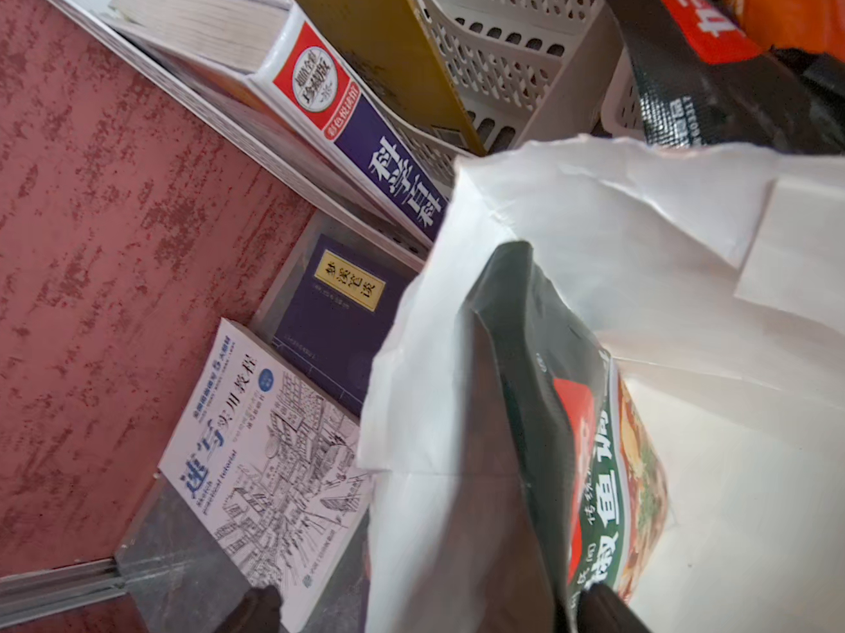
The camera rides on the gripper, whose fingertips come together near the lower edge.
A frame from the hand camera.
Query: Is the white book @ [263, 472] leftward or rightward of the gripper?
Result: Left.
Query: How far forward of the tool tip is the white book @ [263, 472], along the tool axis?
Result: 0.288 meters.
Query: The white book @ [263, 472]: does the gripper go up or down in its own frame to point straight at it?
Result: Down.
